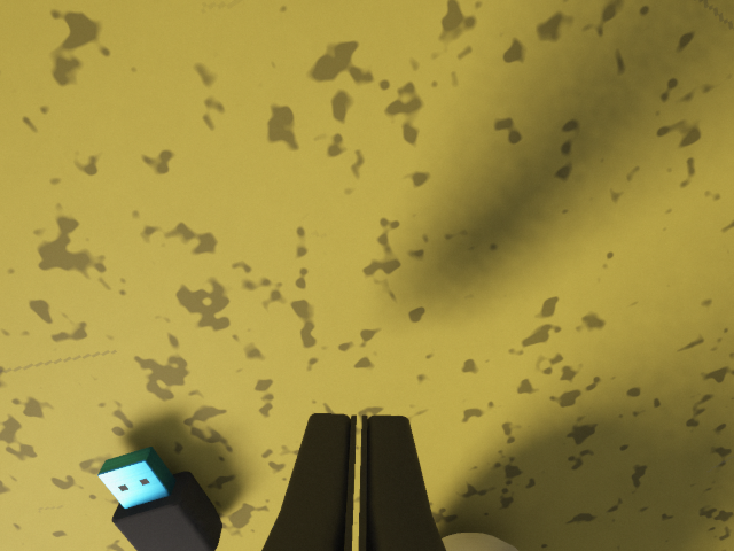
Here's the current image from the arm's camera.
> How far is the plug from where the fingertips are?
5.4 centimeters
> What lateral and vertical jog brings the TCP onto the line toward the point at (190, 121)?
Left 2.9 centimeters, then up 5.7 centimeters
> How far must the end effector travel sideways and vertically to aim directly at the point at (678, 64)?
Right 5.6 centimeters, then up 6.6 centimeters
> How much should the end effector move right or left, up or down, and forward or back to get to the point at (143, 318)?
Left 4.5 centimeters, then up 1.8 centimeters, then forward 1.5 centimeters
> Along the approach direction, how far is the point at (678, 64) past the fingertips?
2.0 centimeters
